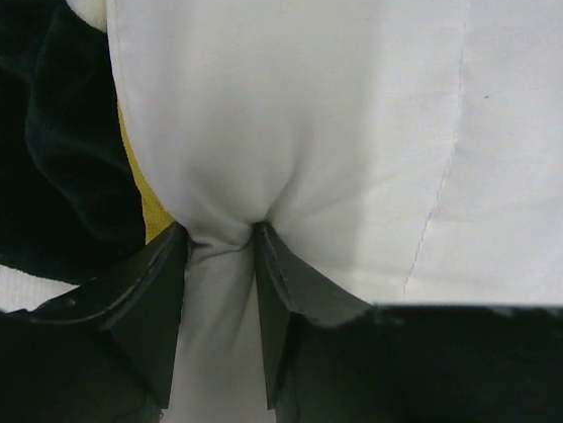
sideways alignment to the white cloth @ <355, 93>: 49 mm to the right
remaining fingertip advance to the white cloth @ <355, 93>: 42 mm
